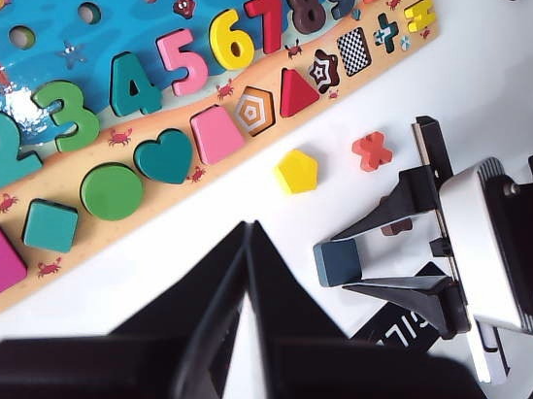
If the gripper were to line up with the yellow pentagon at (297, 169), would it shift left or right?

right

Estimate the camera's range to the yellow pentagon at (297, 169). Measure in cm. Number only.

33.4

